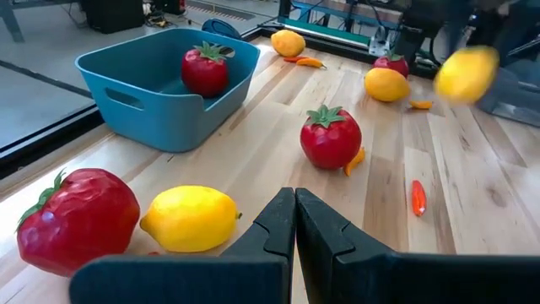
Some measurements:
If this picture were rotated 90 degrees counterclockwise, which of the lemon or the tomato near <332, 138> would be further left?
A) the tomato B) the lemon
A)
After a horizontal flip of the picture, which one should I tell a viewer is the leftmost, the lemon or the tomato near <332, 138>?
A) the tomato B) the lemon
A)
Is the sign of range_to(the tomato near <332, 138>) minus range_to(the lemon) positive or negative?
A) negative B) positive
B)
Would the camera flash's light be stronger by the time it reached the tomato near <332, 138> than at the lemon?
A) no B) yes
A)
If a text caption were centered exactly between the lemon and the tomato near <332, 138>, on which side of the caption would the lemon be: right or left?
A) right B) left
B)
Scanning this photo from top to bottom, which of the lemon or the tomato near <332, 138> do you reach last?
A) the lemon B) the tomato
A)
